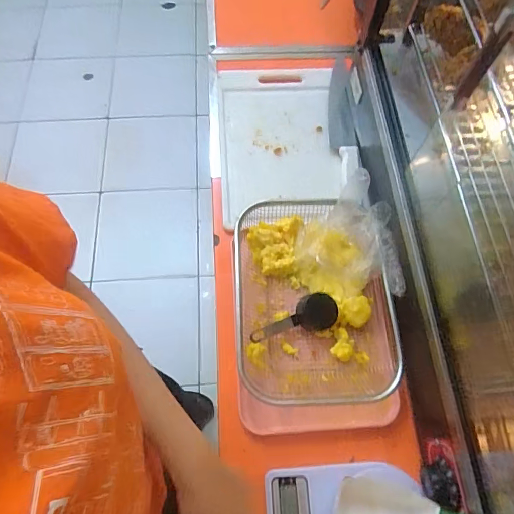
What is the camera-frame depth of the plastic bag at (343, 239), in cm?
59.4
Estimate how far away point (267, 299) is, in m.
0.539
